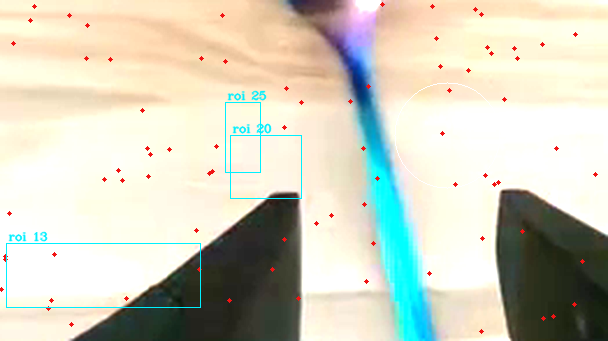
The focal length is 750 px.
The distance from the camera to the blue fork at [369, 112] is 0.16m.
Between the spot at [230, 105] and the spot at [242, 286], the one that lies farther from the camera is the spot at [230, 105].
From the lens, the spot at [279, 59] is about 0.15m away.
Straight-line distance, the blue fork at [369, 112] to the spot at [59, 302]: 0.08m.
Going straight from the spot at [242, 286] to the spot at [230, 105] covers 0.08m.
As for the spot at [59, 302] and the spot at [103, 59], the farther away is the spot at [59, 302].
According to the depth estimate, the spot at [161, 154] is 0.16m from the camera.
